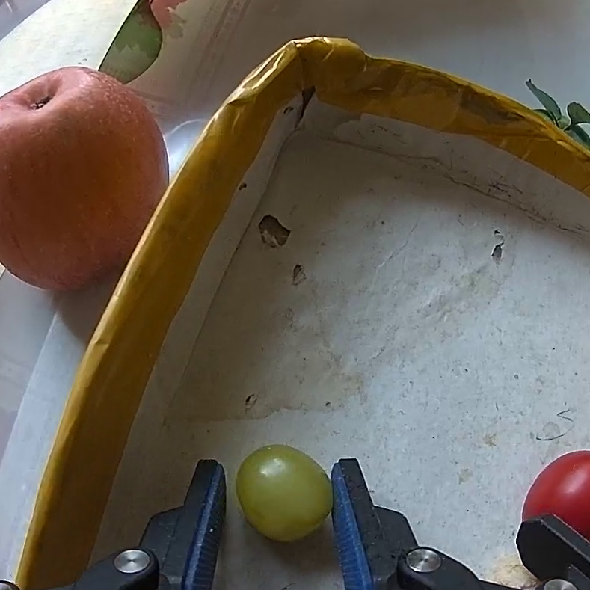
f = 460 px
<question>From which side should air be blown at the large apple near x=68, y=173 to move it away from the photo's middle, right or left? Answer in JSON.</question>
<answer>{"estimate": "right"}</answer>
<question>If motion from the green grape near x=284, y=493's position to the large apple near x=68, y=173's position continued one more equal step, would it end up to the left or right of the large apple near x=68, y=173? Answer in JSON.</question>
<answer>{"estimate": "left"}</answer>
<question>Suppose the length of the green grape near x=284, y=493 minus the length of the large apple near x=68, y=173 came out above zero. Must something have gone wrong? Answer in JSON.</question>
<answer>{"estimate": "yes"}</answer>
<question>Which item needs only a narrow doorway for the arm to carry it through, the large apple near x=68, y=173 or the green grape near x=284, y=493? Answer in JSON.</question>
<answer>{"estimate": "the green grape"}</answer>
